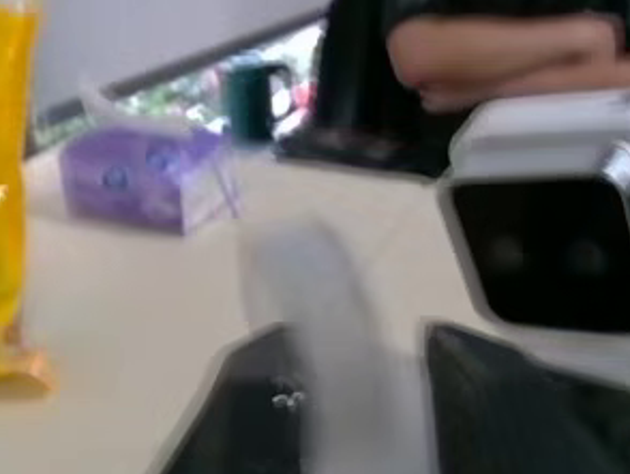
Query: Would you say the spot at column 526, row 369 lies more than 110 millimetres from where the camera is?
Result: no
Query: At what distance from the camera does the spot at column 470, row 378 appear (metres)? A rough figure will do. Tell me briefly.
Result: The spot at column 470, row 378 appears at a camera distance of 0.08 metres.
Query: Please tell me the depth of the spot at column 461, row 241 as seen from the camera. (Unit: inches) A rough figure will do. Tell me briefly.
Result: Measured from the camera, the spot at column 461, row 241 is 7 inches away.
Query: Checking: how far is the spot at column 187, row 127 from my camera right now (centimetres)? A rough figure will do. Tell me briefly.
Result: Looking through the camera, the spot at column 187, row 127 is about 70 centimetres away.
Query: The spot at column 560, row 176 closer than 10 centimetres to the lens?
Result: no
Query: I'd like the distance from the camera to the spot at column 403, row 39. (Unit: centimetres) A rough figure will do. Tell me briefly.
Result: The range from the camera to the spot at column 403, row 39 is 119 centimetres.
